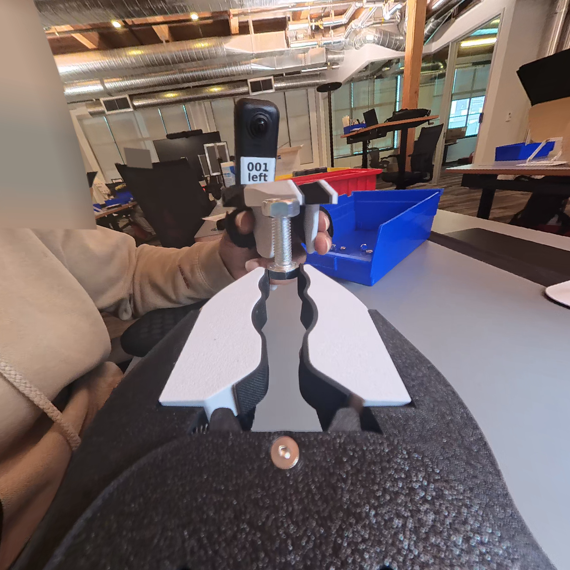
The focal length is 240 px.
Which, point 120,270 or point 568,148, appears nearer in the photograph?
point 120,270

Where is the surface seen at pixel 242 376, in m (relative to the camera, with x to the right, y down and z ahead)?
(-0.012, 0.026, 0.069)

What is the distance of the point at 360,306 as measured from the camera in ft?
0.318

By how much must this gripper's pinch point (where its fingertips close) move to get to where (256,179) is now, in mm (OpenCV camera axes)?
(-32, -111, 126)

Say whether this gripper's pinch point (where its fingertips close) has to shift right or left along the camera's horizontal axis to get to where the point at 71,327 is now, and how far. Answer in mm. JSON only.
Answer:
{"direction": "left", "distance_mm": 213}

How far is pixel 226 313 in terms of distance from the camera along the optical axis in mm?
93

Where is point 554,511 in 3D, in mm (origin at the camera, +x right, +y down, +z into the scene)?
(155, 130, 137)

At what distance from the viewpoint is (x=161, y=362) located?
73mm

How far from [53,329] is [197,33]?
6182 millimetres

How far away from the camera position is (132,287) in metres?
0.356

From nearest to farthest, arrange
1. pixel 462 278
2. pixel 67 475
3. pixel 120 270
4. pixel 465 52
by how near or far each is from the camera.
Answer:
pixel 67 475 < pixel 120 270 < pixel 462 278 < pixel 465 52

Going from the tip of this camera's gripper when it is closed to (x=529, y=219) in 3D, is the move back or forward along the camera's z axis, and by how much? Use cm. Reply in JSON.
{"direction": "forward", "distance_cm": 157.6}

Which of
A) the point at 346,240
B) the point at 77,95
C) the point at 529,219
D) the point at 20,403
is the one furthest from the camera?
the point at 77,95

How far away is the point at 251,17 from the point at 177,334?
5.646 metres

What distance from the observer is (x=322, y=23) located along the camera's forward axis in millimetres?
4133

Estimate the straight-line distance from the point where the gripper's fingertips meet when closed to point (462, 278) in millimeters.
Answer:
353

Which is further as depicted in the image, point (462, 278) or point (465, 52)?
point (465, 52)

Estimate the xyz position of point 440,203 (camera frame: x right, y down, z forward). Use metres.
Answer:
(2.423, -1.266, 3.728)

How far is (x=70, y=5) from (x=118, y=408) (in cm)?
420.8

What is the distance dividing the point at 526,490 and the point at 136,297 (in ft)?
1.440

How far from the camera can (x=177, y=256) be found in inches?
14.06

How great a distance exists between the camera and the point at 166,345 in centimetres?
7.9

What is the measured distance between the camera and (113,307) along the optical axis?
35.5 centimetres

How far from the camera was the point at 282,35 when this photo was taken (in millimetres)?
4460

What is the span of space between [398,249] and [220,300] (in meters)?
0.402

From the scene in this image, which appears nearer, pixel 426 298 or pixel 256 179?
pixel 256 179

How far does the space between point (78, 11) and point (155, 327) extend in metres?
4.062
